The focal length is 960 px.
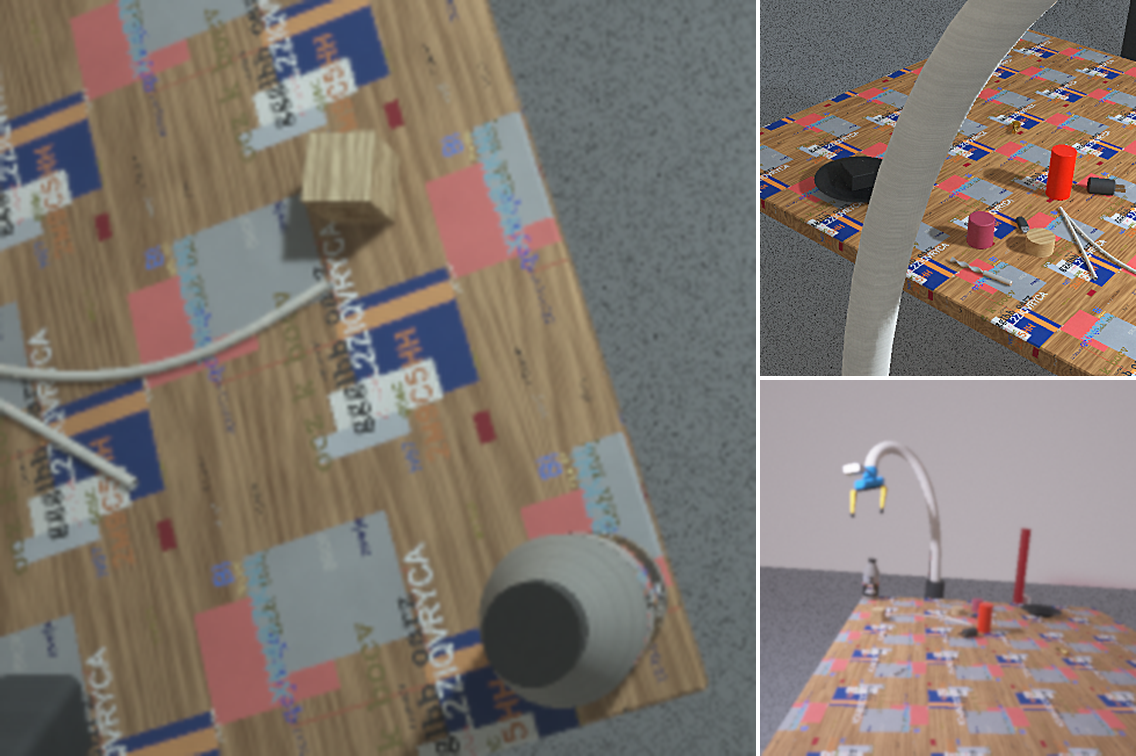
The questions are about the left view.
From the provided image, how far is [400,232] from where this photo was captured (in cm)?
47.7

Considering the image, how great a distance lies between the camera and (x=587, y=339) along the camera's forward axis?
1.424 feet

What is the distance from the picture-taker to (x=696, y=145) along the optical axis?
1.18m

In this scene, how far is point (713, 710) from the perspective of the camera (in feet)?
3.54

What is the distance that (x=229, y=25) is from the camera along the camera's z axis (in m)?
0.53

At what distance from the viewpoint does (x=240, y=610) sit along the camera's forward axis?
0.48 meters

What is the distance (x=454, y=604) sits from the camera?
0.44 meters

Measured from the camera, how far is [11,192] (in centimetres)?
56.3

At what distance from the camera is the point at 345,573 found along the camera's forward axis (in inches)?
18.12
